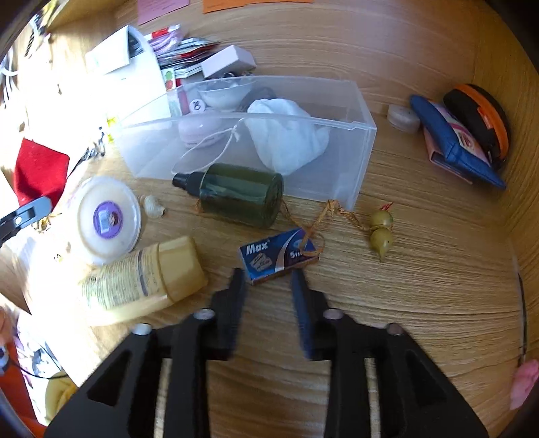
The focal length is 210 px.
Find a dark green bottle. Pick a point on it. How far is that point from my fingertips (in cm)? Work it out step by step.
Where the fingertips would meet: pixel (268, 280), depth ≈ 12.9 cm
Dark green bottle: pixel (244, 195), depth ≈ 13.3 cm
Forward = object depth − fingertip depth = 13.3 − 12.9 = 0.4 cm
Right of the fingertips ≈ -1.5 cm
Down from the fingertips ≈ -5.4 cm
Distance = √(forward² + right² + down²) = √(0.4² + (-1.5)² + (-5.4)²) = 5.6 cm
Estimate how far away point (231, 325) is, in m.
0.072
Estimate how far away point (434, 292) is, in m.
0.107
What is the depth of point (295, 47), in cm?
26.4
